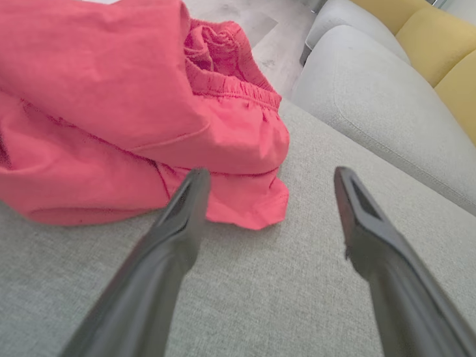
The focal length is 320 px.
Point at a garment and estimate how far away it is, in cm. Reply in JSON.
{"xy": [68, 93], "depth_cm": 15.0}
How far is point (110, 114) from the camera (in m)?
0.156
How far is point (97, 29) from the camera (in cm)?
16.4
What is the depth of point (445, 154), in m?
0.705
